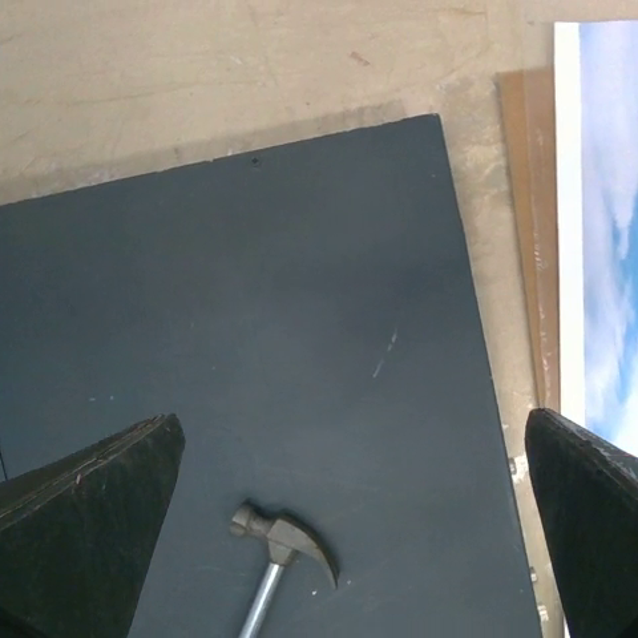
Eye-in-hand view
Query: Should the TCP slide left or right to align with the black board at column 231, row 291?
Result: Left.
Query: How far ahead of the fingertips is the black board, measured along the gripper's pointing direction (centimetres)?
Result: ~13.6 cm.
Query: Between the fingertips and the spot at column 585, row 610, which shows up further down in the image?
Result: The spot at column 585, row 610.
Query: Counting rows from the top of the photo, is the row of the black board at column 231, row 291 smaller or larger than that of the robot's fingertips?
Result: Smaller.
